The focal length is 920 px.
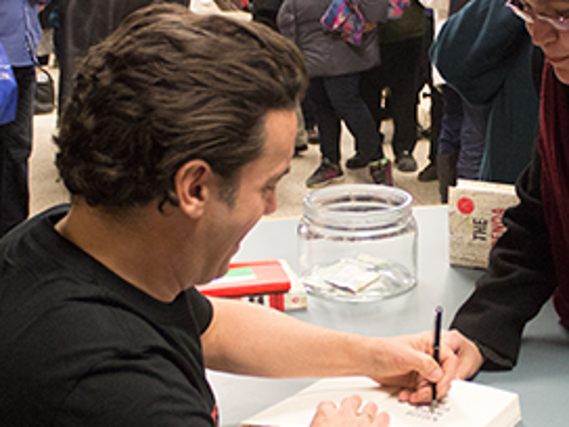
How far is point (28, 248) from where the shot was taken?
973 millimetres

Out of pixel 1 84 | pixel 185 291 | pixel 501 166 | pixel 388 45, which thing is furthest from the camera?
pixel 388 45

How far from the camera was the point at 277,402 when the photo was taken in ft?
4.35

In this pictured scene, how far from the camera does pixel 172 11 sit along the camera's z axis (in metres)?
0.99

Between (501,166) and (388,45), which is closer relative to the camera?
(501,166)

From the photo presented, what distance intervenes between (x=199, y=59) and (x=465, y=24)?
155 cm

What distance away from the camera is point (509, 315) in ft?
4.66

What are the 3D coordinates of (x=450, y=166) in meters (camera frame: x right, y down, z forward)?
(0.87, -0.25, 4.74)

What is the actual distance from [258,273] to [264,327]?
374 millimetres

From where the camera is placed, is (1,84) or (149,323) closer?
(149,323)

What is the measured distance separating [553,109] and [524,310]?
1.07 ft

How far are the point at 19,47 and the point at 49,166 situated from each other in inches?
99.5

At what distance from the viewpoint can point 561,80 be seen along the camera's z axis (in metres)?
1.33

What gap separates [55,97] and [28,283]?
7.37 m

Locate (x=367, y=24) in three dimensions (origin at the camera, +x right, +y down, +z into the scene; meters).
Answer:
(0.44, -1.01, 4.90)

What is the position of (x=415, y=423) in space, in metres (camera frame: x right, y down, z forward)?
(0.17, 0.27, 1.18)

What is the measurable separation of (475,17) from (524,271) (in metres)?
1.03

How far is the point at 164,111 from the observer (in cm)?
91

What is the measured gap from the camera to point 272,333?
135 cm

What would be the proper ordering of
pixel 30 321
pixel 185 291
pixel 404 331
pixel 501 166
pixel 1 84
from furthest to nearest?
pixel 1 84
pixel 501 166
pixel 404 331
pixel 185 291
pixel 30 321

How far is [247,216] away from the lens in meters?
0.98

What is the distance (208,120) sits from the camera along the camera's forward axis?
35.9 inches

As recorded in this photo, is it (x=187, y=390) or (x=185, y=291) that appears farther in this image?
(x=185, y=291)
